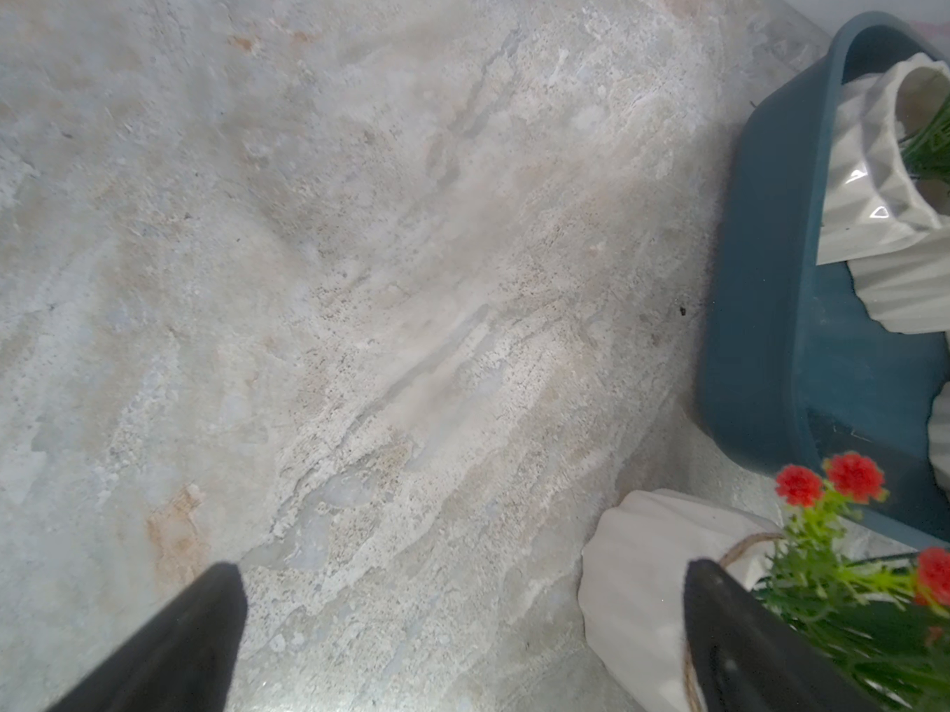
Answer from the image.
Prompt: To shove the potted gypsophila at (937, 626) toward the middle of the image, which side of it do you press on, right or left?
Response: right

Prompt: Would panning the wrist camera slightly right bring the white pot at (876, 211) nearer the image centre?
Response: yes

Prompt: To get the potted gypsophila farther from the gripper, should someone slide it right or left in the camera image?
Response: right

